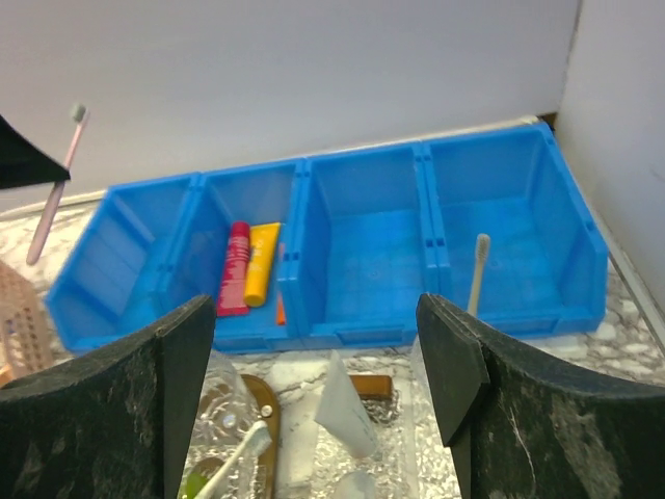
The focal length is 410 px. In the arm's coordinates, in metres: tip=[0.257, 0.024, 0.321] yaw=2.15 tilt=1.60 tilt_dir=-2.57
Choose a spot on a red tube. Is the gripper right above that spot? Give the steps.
Red tube: at (232, 290)
Where the gripper would land: (396, 484)
Gap right in the image ≈ -0.191 m
Gap up in the image ≈ 0.240 m
Image right, in the arm's axes = (cos(yaw), sin(yaw)) = (cos(2.15), sin(2.15)) = (-0.547, 0.837)
Image up, in the arm's axes = (-sin(yaw), cos(yaw)) = (-0.837, -0.547)
Move = gap right × image right + gap up × image up = -0.191 × (-0.547, 0.837) + 0.240 × (-0.837, -0.547) = (-0.096, -0.291) m
Target = tip + move = (0.257, 0.024) + (-0.096, -0.291) = (0.161, -0.267) m
Distance to move = √((-0.096)² + (-0.291)²) = 0.306 m
Lined up (within 0.02 m)? 0.306 ≥ 0.02, so no
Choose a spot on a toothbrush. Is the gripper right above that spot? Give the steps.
Toothbrush: at (483, 239)
Where the gripper would land: (396, 484)
Gap right in the image ≈ 0.105 m
Gap up in the image ≈ 0.146 m
Image right, in the arm's axes = (cos(yaw), sin(yaw)) = (cos(2.15), sin(2.15)) = (-0.547, 0.837)
Image up, in the arm's axes = (-sin(yaw), cos(yaw)) = (-0.837, -0.547)
Move = gap right × image right + gap up × image up = 0.105 × (-0.547, 0.837) + 0.146 × (-0.837, -0.547) = (-0.180, 0.008) m
Target = tip + move = (0.257, 0.024) + (-0.180, 0.008) = (0.077, 0.032) m
Distance to move = √((-0.180)² + 0.008²) = 0.180 m
Lined up (within 0.02 m)? 0.180 ≥ 0.02, so no
